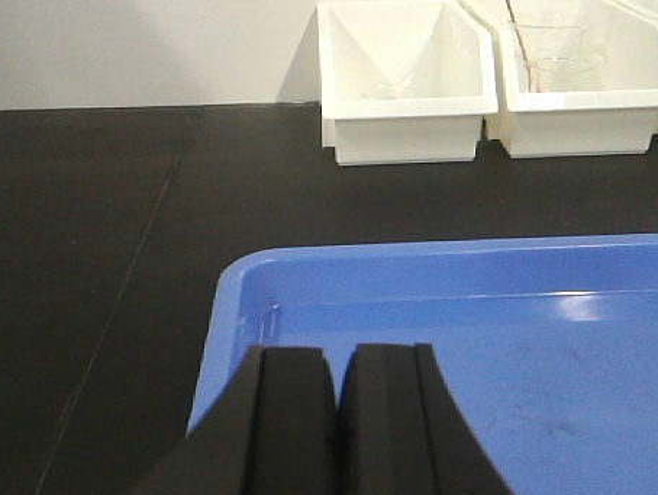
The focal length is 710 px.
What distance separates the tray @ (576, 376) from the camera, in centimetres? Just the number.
39.8
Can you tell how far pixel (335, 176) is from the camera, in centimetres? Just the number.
64.4
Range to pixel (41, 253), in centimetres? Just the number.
53.9
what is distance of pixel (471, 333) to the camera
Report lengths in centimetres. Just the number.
43.3
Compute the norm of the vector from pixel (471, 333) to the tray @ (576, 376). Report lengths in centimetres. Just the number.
6.5
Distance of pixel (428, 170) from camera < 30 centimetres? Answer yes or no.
no
